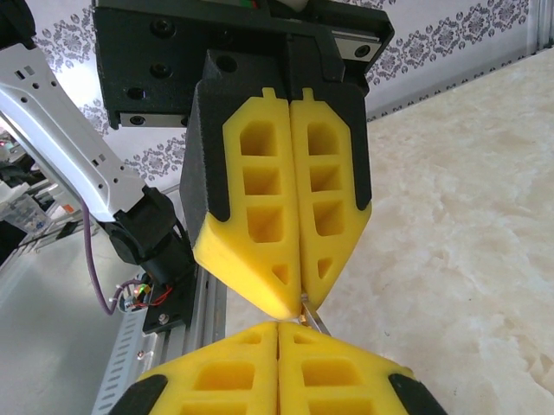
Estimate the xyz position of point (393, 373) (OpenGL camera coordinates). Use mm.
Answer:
(22, -31, -65)

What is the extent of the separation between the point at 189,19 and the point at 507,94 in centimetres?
63.2

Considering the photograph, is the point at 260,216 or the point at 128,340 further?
the point at 128,340

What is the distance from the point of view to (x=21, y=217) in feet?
3.02

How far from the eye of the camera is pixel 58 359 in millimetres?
484

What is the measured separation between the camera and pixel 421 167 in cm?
49.9

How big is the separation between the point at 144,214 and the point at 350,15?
373 millimetres

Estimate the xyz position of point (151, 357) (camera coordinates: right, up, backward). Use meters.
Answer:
(-0.155, -0.181, -0.417)

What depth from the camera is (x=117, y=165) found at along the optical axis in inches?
15.89

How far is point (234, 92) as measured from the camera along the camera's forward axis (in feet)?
0.30

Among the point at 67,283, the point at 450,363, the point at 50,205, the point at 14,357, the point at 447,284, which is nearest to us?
the point at 450,363

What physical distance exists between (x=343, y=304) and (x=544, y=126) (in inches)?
14.87

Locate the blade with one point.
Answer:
(317,322)

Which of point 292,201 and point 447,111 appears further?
point 447,111

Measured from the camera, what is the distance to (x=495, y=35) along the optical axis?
2.211 feet

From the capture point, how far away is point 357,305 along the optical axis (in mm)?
362

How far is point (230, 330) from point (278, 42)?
1.185 ft

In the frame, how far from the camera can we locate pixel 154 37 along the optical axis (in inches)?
3.66
